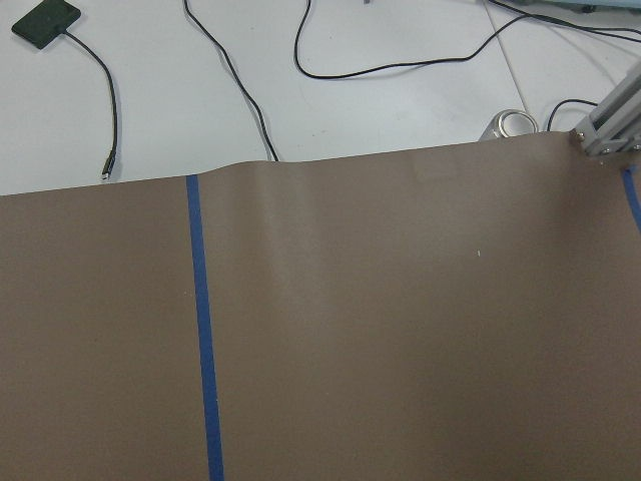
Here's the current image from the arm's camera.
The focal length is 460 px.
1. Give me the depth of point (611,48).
about 25.3 in
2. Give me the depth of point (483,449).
about 13.8 in
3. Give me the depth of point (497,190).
about 16.9 in
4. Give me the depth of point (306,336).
about 14.6 in
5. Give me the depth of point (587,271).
about 16.0 in
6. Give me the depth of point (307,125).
about 22.4 in
